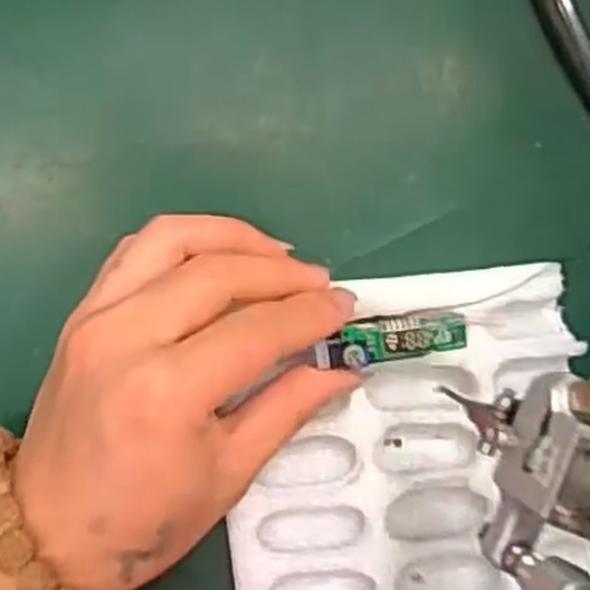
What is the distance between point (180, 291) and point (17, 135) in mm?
97

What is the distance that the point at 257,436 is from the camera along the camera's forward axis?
0.297 m

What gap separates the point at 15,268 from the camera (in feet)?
1.044

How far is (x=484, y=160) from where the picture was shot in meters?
0.346

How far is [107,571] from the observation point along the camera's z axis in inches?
10.75

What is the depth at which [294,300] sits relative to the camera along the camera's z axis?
0.974ft

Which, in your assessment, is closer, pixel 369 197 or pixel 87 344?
pixel 87 344

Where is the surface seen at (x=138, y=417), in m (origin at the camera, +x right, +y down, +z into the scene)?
(-0.046, 0.035, 0.253)

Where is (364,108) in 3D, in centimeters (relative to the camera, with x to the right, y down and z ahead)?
(2.7, -7.2, 33.6)

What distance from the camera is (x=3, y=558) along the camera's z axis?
0.268 m

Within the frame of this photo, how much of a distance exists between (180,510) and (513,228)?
170 mm

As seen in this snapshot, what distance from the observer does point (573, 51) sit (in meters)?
0.341

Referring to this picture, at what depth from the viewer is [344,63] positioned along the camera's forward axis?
1.092 ft

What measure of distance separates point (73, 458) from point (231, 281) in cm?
7.7

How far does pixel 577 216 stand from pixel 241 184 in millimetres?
131

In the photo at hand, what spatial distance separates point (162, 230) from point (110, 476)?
3.38 inches

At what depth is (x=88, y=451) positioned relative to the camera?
26.4 cm

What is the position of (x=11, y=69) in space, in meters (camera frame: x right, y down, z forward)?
(-0.109, -0.086, 0.312)

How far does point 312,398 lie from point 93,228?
102 millimetres
